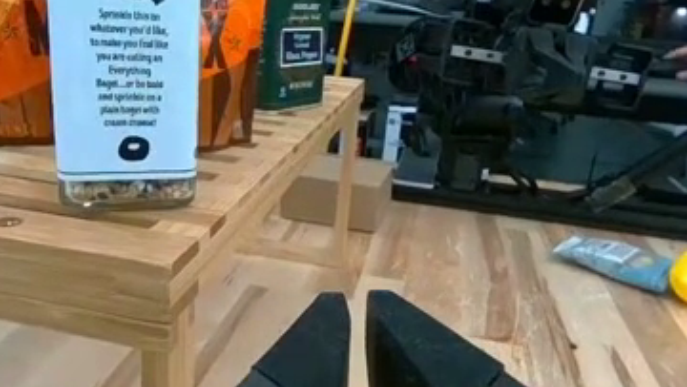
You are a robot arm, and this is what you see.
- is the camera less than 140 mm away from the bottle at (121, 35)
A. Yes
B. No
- B
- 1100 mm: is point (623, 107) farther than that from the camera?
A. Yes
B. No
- B
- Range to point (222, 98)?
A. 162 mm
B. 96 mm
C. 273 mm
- C
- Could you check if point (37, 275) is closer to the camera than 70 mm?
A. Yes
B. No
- B
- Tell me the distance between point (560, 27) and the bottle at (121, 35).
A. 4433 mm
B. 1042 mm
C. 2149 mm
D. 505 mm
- D
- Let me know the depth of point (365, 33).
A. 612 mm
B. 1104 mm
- B
